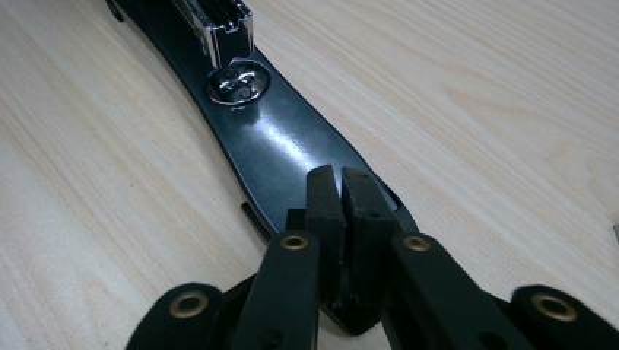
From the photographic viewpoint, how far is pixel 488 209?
5.36 inches

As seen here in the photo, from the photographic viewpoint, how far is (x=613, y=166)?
15.3 cm

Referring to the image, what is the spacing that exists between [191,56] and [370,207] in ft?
0.37

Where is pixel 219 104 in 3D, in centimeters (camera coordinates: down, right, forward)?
(-2.9, -3.7, 13.1)

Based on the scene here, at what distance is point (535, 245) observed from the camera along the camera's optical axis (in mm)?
130

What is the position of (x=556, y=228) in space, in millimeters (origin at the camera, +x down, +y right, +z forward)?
(23, 106, 135)

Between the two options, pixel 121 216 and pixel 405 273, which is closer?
pixel 405 273

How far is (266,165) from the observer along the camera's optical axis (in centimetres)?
12.0

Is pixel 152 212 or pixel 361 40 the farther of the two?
pixel 361 40

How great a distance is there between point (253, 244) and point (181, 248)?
0.086 ft

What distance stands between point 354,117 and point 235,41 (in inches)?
2.51

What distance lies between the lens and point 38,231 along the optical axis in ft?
0.38

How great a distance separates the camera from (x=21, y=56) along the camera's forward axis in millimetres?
153

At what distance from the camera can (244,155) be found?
0.12m

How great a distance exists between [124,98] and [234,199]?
7.4cm

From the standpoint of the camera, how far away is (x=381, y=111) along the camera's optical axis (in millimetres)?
156

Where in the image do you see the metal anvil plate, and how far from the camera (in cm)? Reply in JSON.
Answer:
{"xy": [235, 83], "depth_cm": 13.4}

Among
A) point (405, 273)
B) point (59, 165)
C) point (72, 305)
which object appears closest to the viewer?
point (405, 273)
